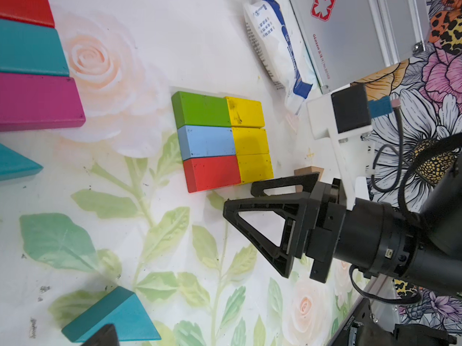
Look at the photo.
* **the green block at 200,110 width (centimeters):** 3
